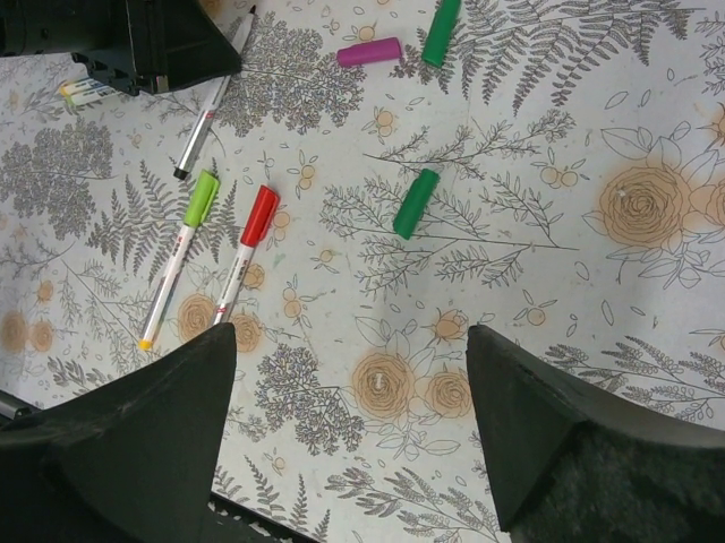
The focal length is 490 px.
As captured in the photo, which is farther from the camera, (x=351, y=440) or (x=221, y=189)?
(x=221, y=189)

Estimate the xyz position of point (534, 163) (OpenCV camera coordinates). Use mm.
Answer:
(95, -60, 273)

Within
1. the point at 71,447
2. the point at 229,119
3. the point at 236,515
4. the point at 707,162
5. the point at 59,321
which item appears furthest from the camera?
the point at 59,321

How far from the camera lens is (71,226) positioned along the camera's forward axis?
0.42 m

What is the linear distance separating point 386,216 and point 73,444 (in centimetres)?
25.3

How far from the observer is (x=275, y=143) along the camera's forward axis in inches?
13.38

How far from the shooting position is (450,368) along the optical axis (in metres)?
0.28

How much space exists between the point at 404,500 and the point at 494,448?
0.630 feet

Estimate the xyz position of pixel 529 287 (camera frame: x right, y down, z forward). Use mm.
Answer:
(91, 9, 269)

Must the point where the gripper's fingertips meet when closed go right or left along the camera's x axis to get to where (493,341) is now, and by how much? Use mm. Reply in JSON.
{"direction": "right", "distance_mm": 37}

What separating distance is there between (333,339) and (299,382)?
3.8 centimetres

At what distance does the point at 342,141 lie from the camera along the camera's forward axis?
12.59 inches

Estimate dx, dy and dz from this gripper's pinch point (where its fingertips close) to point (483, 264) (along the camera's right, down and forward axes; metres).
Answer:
(0.072, -0.023, 0.130)

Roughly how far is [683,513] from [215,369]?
103 mm

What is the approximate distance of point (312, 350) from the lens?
12.51 inches

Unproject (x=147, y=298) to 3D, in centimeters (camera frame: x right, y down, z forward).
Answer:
(-16.6, 2.1, 37.6)

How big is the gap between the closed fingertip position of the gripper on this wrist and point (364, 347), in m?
0.16

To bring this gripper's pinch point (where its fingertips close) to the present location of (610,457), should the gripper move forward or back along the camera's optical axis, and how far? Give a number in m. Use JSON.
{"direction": "back", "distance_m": 0.083}

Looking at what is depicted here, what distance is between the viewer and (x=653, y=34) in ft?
0.83

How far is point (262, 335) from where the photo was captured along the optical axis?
33.4 centimetres

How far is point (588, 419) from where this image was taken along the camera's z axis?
78 millimetres

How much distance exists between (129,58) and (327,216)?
0.14 metres

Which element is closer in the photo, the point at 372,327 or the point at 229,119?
the point at 372,327

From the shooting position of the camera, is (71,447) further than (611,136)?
No

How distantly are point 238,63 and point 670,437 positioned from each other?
351 millimetres

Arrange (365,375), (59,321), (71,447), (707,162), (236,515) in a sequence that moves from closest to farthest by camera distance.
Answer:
(71,447)
(707,162)
(365,375)
(236,515)
(59,321)

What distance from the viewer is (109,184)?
401 millimetres
